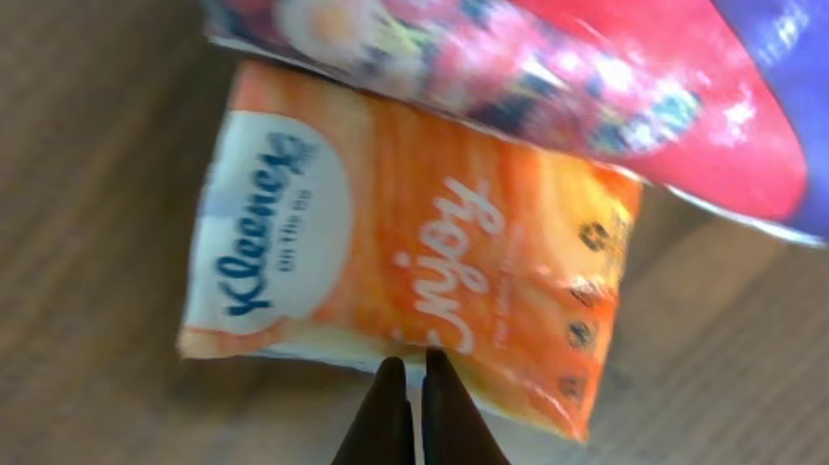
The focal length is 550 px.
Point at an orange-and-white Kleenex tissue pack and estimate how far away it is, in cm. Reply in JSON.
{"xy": [403, 233], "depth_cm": 9.2}
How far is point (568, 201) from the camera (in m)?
0.093
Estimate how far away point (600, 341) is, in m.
0.095
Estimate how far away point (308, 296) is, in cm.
9.2
